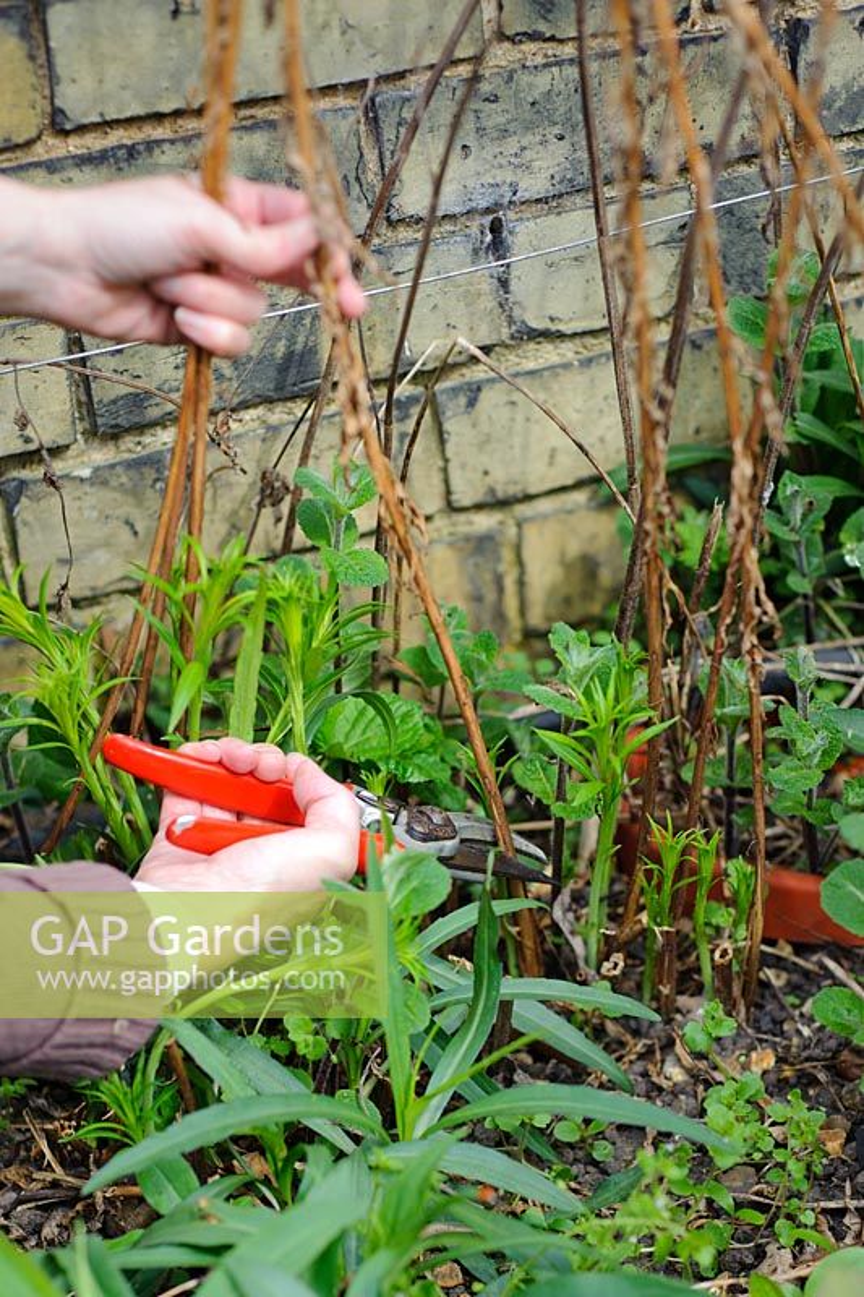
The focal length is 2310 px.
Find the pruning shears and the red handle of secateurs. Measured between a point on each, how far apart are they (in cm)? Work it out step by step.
Pruning shears: pixel (284, 813), depth: about 102.5 cm
Red handle of secateurs: pixel (219, 796), depth: about 101.8 cm
Offset in the image plane: about 2.9 cm
Depth offset = 102.5 - 101.8 = 0.7 cm
Straight-line distance = sqrt(offset in the image plane^2 + depth offset^2) = sqrt(2.9^2 + 0.7^2) = 3.0 cm
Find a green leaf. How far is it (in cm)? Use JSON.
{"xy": [230, 1125], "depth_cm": 90.2}
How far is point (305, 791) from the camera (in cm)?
100.0
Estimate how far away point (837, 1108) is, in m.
1.126
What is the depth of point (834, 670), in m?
1.327
